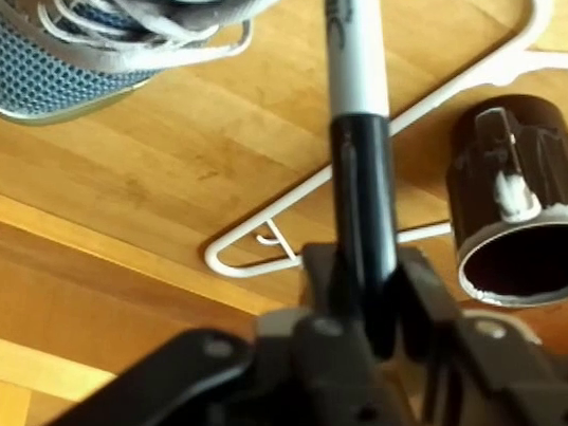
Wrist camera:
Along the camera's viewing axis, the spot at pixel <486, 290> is 40.1 cm out.
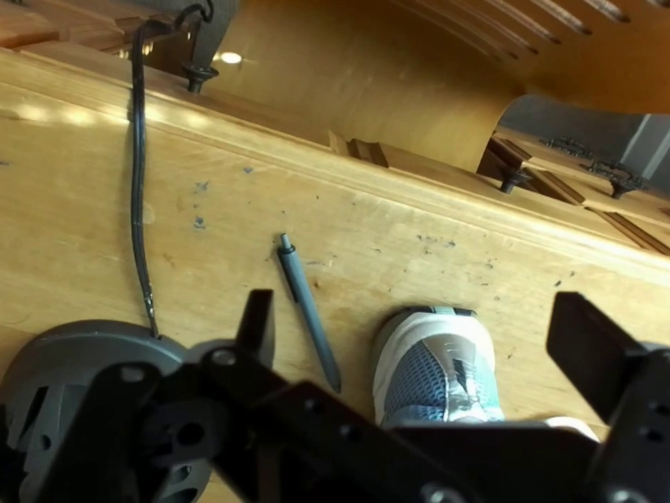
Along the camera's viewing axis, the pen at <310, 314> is 36.4 cm out.
